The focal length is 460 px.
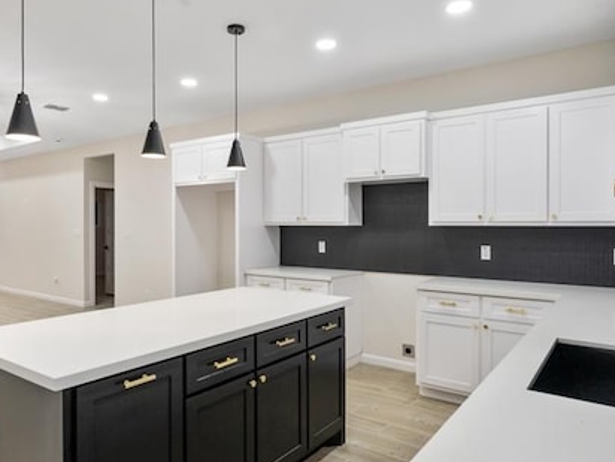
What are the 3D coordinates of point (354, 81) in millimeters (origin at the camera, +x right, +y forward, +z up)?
(450, 4552, 1467)

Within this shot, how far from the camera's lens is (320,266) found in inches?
198

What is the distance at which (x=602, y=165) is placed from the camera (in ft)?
11.0

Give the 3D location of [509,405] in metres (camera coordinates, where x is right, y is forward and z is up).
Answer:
(0.53, 1.24, -0.46)

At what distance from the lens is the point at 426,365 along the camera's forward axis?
3.75m

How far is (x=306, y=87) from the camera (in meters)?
4.73

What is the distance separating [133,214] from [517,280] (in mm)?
5349

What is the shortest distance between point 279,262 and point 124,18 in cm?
305

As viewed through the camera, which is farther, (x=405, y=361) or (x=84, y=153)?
(x=84, y=153)

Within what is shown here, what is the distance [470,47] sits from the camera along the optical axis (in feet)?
12.3

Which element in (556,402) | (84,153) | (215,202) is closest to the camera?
(556,402)

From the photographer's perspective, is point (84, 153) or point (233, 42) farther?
point (84, 153)

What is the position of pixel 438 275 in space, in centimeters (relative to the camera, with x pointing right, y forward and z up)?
(120, 432, -42)

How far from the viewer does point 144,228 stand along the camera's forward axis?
6726 mm

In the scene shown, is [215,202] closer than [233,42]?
No

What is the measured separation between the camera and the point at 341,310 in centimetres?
288

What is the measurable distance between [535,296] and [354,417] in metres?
1.54

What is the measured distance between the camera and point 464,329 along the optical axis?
141 inches

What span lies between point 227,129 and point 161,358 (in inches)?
181

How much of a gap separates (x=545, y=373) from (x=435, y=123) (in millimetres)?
2696

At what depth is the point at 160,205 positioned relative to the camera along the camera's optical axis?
21.3 feet

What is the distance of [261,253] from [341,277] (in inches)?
42.4

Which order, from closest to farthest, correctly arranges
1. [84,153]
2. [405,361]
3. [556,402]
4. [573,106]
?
[556,402] → [573,106] → [405,361] → [84,153]
